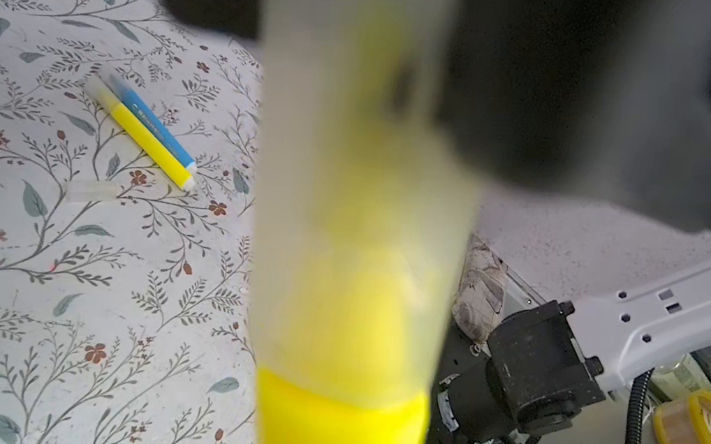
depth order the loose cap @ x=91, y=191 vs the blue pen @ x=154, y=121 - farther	The blue pen.
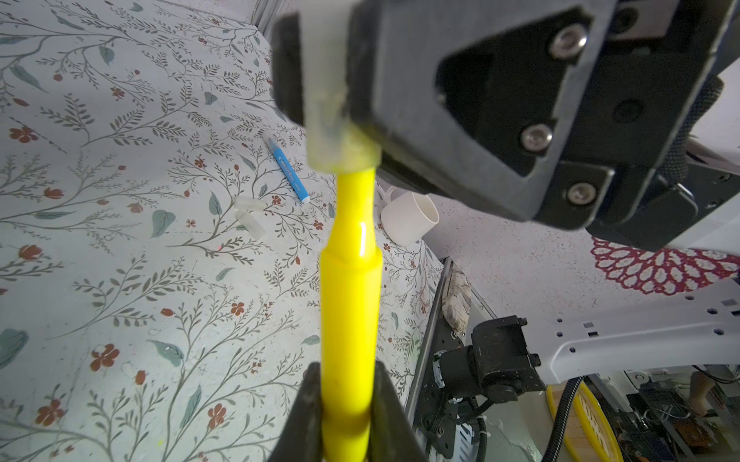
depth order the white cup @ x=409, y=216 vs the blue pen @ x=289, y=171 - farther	The white cup.
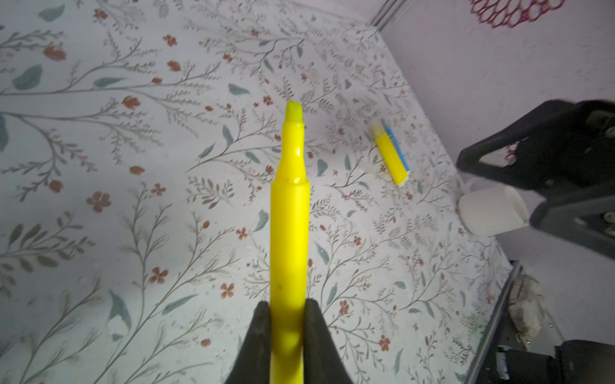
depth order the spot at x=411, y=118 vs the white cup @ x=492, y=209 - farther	The spot at x=411, y=118.
